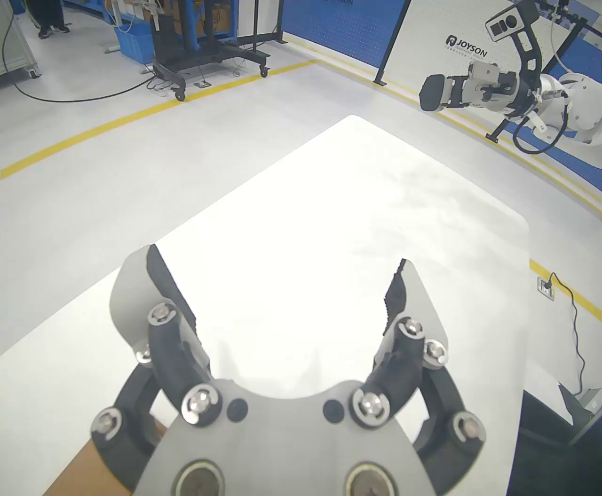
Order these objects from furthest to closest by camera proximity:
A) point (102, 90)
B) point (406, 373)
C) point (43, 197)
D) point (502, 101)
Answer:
point (102, 90)
point (43, 197)
point (502, 101)
point (406, 373)

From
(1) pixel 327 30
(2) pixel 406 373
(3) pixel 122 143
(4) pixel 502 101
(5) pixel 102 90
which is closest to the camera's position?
(2) pixel 406 373

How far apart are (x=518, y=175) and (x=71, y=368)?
3.082m

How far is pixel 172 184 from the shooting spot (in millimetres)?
1229

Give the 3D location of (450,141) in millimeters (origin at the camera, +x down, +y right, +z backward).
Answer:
(-1071, 1575, -2089)

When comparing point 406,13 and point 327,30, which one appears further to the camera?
point 327,30

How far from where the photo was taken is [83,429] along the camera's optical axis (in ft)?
0.640

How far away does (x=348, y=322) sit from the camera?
1.069 feet

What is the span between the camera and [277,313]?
12.20 inches

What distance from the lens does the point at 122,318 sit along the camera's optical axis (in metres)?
0.077

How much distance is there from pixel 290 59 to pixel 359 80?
85.5 cm

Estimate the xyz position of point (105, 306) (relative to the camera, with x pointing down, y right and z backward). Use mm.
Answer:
(68, -225, -269)

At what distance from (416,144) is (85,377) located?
2.433 meters

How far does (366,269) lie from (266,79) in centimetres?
252.7

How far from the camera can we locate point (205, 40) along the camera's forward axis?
2032mm

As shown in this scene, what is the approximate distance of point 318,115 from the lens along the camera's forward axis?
75.73 inches

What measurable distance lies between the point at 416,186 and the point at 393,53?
2.832 metres

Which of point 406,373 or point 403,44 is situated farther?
point 403,44

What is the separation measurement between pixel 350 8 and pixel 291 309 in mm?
3460

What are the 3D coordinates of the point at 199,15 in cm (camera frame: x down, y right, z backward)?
(-222.4, -83.3, -194.8)

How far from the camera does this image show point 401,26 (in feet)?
6.991

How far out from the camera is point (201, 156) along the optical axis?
4.586 feet

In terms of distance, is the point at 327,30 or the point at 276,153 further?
the point at 327,30
